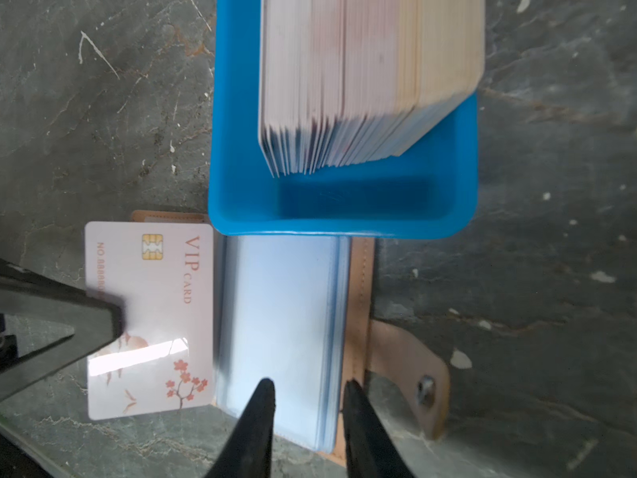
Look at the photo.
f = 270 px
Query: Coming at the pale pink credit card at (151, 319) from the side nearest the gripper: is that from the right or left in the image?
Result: right
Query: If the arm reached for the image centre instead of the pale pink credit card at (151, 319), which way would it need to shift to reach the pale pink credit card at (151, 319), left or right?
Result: left
